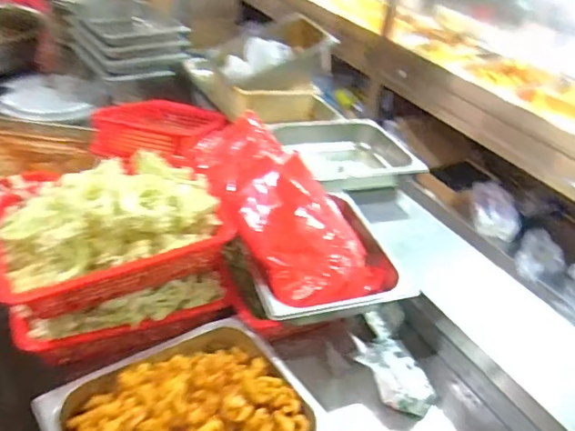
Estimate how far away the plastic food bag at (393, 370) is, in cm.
90.2
